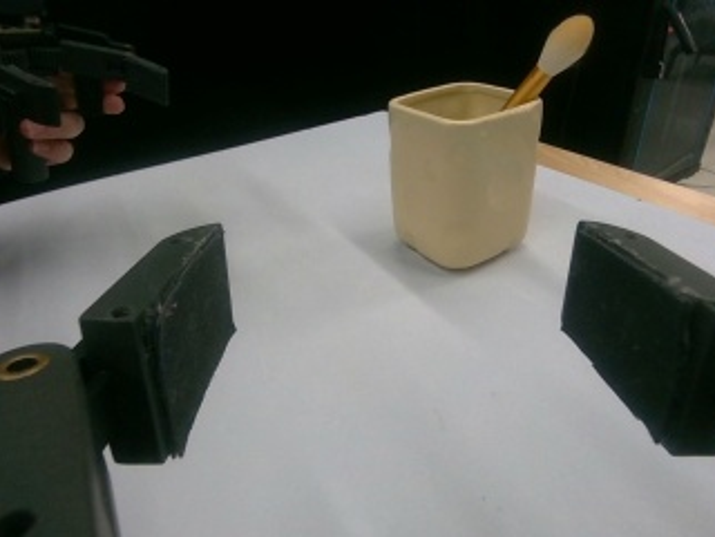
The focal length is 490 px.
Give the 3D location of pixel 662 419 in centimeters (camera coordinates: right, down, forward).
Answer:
(4.7, 2.3, 7.4)

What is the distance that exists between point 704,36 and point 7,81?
76.75 inches

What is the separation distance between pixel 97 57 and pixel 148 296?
1.088 feet

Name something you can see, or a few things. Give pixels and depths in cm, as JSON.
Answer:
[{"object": "brush", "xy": [555, 59], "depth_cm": 29.7}, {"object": "cup", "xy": [465, 171], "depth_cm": 30.2}]

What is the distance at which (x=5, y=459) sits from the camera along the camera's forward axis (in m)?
0.054

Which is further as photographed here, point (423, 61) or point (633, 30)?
point (633, 30)

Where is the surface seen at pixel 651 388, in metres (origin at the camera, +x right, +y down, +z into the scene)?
(0.047, 0.019, 0.076)

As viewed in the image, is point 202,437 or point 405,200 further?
point 405,200

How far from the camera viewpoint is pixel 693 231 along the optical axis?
1.232 feet

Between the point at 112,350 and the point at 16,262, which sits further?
the point at 16,262

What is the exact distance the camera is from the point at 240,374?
0.280m

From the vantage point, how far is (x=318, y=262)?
0.378m

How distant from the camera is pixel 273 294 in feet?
1.134

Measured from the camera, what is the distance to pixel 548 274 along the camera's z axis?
0.341 metres

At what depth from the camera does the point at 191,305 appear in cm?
8.6

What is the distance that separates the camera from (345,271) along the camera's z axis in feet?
1.189

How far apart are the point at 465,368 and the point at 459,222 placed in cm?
10.1

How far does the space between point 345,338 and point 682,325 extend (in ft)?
0.783
